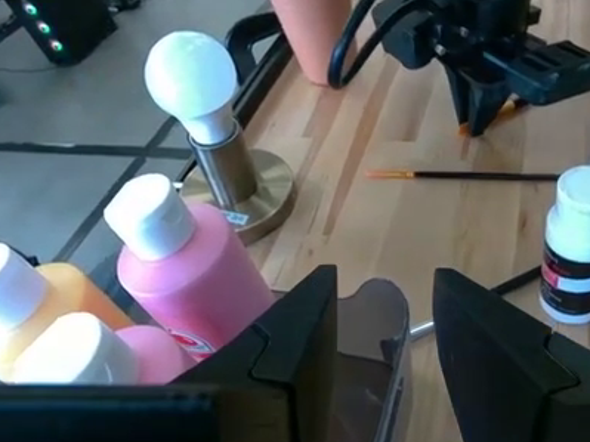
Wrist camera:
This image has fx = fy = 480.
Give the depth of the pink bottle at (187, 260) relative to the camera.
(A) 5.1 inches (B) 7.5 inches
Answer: B
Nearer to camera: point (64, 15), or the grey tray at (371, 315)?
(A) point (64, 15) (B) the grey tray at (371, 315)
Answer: B
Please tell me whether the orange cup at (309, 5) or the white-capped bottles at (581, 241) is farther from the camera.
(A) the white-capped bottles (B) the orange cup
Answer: B
